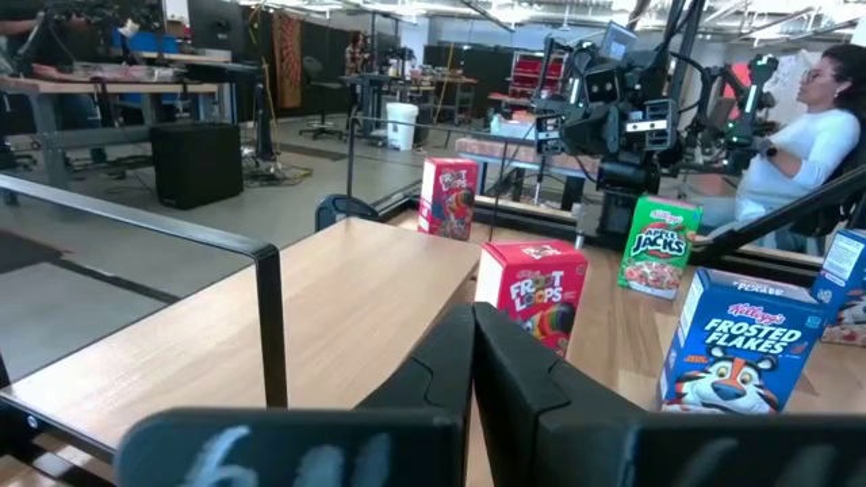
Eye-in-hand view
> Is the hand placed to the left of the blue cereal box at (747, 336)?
yes
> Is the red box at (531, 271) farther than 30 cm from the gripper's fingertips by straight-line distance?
no
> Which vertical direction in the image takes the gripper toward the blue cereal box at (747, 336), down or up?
down
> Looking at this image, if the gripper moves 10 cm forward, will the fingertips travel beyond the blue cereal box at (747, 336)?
no
